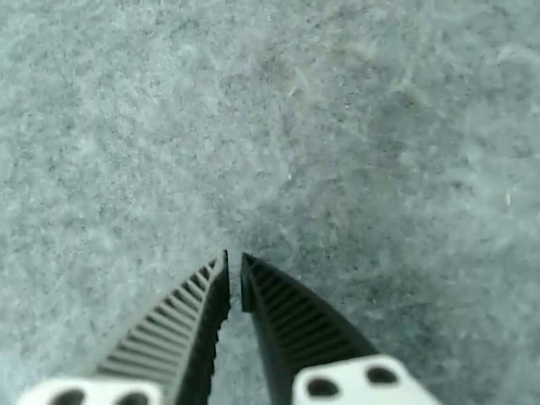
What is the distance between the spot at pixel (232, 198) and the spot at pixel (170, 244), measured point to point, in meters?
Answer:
0.030 meters.
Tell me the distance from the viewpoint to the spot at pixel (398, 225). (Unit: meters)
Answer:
0.141 meters.
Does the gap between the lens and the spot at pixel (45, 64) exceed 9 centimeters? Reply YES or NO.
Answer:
YES.
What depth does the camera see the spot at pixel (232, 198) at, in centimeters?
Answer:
14.9 centimeters.
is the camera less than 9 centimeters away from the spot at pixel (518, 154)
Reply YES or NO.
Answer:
NO.
